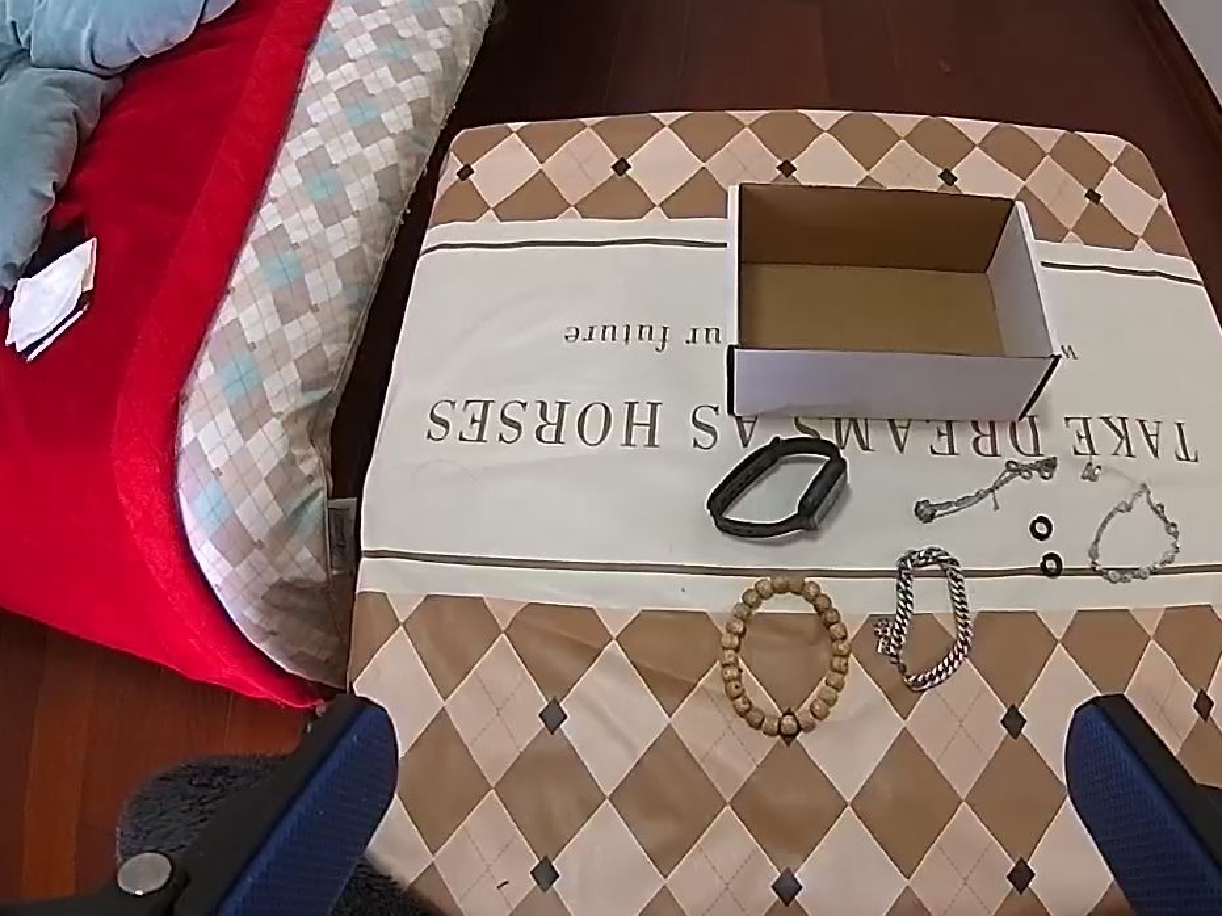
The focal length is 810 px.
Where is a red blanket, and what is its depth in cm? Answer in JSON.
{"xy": [93, 542], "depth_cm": 43.6}
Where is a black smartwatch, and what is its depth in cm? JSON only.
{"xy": [772, 453], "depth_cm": 44.6}
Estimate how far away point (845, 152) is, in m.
0.569
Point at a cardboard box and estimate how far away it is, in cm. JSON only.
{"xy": [873, 305], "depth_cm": 50.5}
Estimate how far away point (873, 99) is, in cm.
125.2
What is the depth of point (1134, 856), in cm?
8.8
